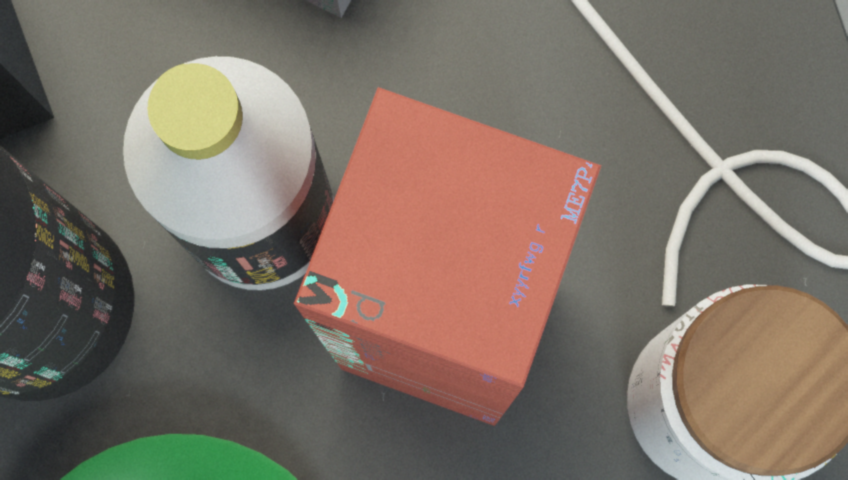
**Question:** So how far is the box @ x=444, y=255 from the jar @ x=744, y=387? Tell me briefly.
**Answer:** About 144 millimeters.

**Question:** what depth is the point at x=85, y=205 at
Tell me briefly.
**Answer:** Somewhere near 628 millimeters.

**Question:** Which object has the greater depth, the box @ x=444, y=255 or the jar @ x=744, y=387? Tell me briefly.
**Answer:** Looks like the jar.

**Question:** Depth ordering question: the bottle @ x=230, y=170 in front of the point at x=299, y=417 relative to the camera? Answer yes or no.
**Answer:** Yes

